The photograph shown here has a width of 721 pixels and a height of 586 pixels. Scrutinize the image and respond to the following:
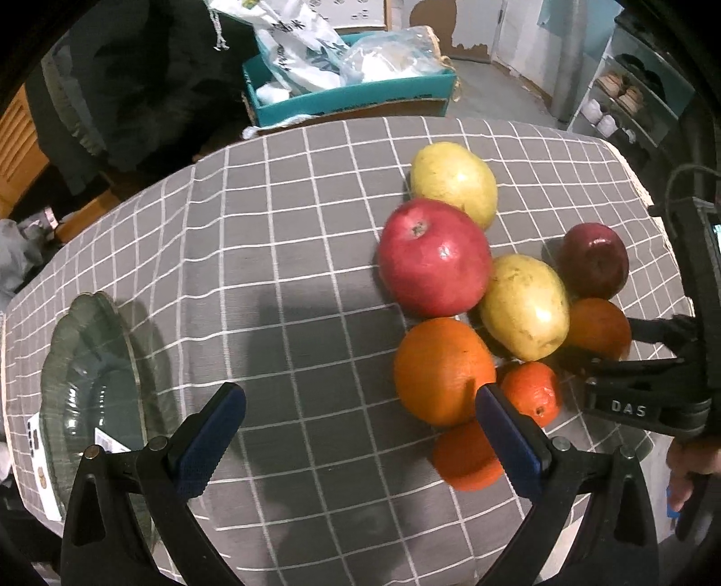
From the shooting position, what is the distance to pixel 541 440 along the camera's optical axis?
63 mm

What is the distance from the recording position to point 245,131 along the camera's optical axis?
0.35m

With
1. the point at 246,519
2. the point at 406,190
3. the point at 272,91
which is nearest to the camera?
the point at 246,519

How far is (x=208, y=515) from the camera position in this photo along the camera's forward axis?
11.8cm

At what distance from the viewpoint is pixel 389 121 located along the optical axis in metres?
0.23

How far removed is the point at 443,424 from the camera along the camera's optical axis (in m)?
0.13

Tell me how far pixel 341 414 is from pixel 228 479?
0.09 meters

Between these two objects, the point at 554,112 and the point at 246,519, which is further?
the point at 554,112

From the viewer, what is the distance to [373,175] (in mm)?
232

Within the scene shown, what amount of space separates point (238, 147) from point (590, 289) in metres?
0.35

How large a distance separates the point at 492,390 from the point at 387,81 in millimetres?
443

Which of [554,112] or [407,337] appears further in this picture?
[554,112]

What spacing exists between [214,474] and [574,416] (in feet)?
0.86

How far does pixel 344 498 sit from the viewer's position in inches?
5.58

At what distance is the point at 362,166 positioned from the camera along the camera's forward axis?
234mm

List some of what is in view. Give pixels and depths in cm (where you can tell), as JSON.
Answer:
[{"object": "white card", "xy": [34, 446]}, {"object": "grey checked cloth", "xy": [293, 271], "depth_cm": 19.7}, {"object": "green glass plate", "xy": [59, 343]}, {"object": "teal box", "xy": [352, 97], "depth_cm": 33.8}, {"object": "orange", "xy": [444, 372], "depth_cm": 12.5}, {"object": "shoe rack", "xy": [631, 90]}]

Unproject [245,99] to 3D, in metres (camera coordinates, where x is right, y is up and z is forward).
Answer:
(-0.210, 0.378, 0.375)

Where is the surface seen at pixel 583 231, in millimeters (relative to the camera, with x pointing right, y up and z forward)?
(184, 60, 165)
